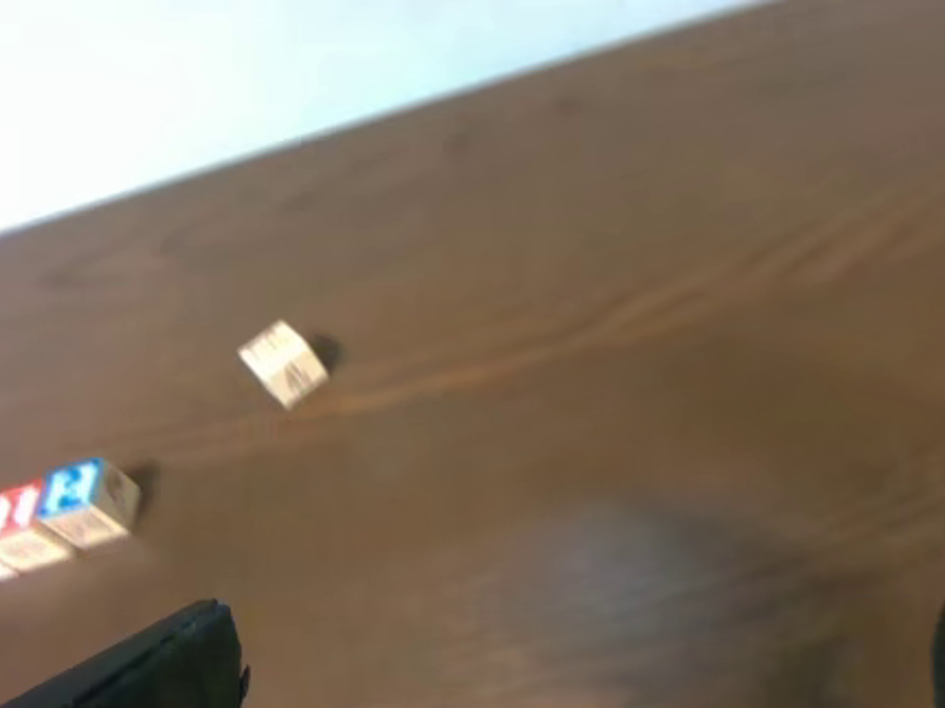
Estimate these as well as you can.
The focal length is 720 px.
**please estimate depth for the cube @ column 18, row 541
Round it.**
Roughly 14 inches.

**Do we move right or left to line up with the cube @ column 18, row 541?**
Left.

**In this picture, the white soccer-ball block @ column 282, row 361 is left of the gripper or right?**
Left.

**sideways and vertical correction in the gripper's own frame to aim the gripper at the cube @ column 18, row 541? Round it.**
11 inches to the left, then 6 inches down.

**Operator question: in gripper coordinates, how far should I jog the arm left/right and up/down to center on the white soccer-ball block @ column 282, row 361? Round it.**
6 inches to the left, then 3 inches down.

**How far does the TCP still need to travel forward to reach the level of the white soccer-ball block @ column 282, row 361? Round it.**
Roughly 11 inches.

